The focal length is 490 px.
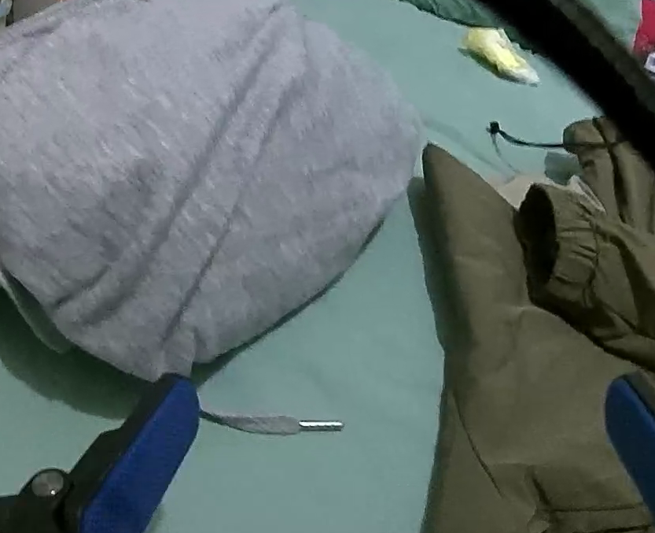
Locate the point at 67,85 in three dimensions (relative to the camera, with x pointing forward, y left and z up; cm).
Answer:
(16.8, 10.9, 7.0)

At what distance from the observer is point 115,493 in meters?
0.074

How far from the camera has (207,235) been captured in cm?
17.9

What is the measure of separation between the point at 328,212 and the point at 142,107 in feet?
0.352

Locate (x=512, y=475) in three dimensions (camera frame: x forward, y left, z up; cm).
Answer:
(19.1, -7.9, -9.5)

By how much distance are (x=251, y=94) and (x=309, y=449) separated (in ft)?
0.531

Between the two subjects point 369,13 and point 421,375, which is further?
point 369,13

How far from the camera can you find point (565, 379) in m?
0.250

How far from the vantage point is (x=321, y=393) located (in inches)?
9.44

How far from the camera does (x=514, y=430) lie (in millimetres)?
213

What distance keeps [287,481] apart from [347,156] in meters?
0.164

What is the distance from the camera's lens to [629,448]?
8.3 cm

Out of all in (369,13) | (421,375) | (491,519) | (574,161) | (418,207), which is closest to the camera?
(491,519)

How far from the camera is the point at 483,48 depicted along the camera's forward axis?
0.697 meters

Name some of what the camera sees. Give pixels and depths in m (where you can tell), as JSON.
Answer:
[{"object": "olive jacket", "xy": [561, 487], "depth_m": 0.189}, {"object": "black cable", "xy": [561, 0]}, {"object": "bunched grey sweatshirt", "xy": [152, 173], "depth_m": 0.162}]

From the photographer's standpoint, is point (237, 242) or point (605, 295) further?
point (605, 295)

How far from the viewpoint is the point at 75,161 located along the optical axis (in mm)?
152

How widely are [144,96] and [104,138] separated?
0.026 meters
